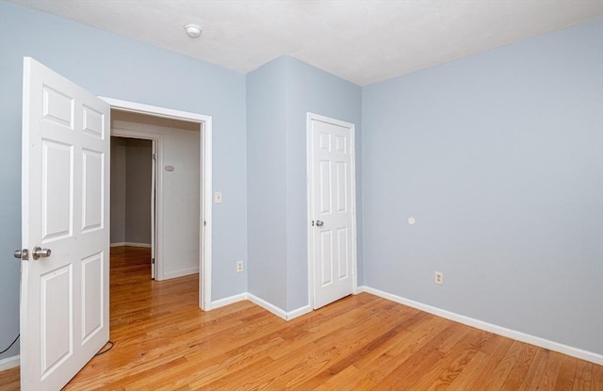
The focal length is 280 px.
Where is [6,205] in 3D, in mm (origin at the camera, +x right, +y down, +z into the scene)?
(-2097, 74, 1980)

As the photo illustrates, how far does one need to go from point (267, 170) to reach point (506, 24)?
2.40 meters

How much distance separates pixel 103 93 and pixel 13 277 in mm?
1540

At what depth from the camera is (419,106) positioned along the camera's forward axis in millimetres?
3109

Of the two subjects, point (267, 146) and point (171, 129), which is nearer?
point (267, 146)

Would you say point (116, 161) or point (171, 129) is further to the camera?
point (116, 161)

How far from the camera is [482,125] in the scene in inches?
104

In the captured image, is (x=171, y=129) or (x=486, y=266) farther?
(x=171, y=129)

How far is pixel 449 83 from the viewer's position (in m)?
2.88

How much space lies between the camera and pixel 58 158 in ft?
5.82

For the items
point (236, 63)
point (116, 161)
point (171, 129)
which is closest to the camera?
point (236, 63)

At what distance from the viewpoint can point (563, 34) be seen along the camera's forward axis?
2.26 meters

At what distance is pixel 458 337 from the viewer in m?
2.47

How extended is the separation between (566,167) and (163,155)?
464 cm

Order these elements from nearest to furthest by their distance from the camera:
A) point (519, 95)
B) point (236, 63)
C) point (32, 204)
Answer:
point (32, 204) → point (519, 95) → point (236, 63)

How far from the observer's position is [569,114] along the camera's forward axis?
2.22m

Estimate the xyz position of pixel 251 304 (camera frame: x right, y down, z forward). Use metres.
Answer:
(-0.56, 1.22, 3.12)

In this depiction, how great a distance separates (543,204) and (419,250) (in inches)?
46.0

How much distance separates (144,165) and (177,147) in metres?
3.01

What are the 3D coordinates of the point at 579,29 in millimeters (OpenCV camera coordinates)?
(2183, -1300, 2188)

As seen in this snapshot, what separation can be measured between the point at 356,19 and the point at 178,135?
319 cm

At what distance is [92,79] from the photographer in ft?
7.59

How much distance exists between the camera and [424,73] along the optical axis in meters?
3.07
